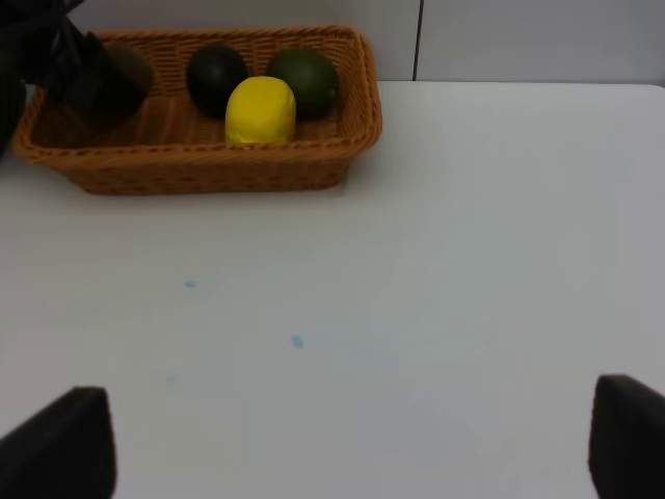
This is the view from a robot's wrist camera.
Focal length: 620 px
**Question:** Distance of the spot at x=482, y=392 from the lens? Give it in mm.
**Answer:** Around 410 millimeters.

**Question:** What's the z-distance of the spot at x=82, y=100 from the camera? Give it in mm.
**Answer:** The depth is 493 millimeters.

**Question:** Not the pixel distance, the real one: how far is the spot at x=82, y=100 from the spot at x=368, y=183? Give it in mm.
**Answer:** My estimate is 242 millimeters.

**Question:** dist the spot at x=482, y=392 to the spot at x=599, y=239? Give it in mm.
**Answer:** They're about 181 millimeters apart.

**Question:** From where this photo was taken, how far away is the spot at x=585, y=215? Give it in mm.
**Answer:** It's roughly 525 millimeters from the lens.

